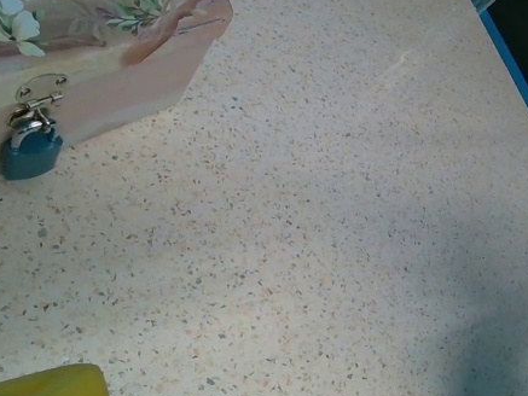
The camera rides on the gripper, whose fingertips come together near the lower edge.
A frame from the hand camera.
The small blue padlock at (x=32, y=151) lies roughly twenty centimetres from the fingertips.
